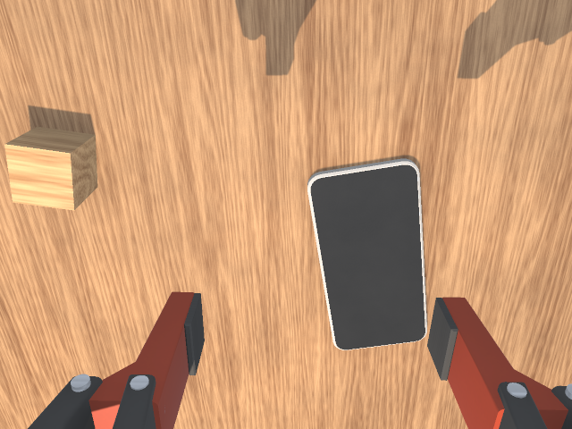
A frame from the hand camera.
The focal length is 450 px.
Guess how far the block at pixel (52, 167) is from the lens. I need it in inches.
Roughly 10.8 inches from the viewpoint.
Does the point at (32, 191) or the phone at pixel (371, 252) sit farther from the camera?
the phone at pixel (371, 252)
Guess how far the point at (459, 189) is from the lens. I need it in inches.
It's about 12.5 inches away.
what is distance of the point at (180, 105) to the camera
I need it in inches.
About 11.6 inches.
Is the point at (554, 102) in front of the point at (87, 316), as seen from the camera?
yes
Calculate the distance from the block at pixel (52, 167) to the phone at pixel (371, 252). I need it in inches.
Close to 8.6 inches.
the depth at the point at (395, 139) in inches?
Around 11.9 inches.
How far from the point at (459, 189) is the point at (180, 105) in inches?
The distance is about 7.8 inches.
